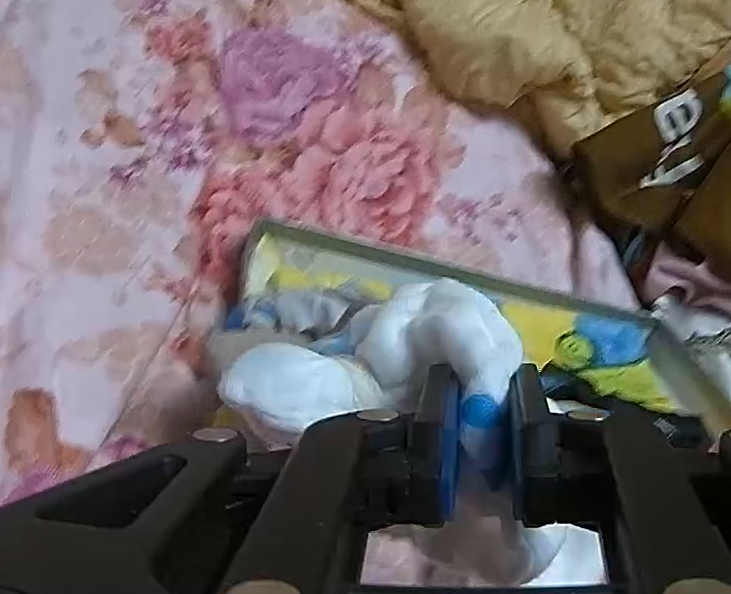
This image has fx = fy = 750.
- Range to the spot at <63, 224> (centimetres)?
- Roughly 41.2 centimetres
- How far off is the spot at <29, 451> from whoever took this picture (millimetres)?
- Roughly 261 millimetres
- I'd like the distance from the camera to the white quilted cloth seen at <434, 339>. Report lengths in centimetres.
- Roughly 14.9 centimetres
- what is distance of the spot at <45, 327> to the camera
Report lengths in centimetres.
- Roughly 33.7 centimetres
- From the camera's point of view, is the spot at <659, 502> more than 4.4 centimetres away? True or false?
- True
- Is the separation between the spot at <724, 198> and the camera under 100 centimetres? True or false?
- True
